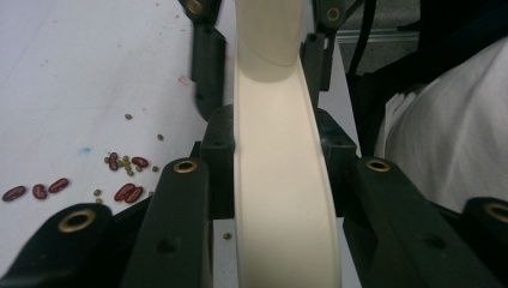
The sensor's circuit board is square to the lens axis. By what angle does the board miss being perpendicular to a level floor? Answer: Approximately 60 degrees
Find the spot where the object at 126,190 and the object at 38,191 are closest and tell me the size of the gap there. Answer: Approximately 5.7 cm
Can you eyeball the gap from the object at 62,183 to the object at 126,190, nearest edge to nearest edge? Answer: Approximately 4.5 cm
